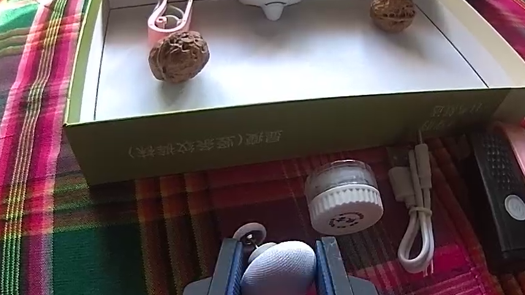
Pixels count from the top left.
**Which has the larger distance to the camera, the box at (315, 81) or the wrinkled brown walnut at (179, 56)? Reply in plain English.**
The box is more distant.

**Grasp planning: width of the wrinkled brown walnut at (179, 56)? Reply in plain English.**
It's about 0.029 m across.

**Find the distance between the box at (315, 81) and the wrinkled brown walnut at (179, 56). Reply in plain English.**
My estimate is 0.073 m.

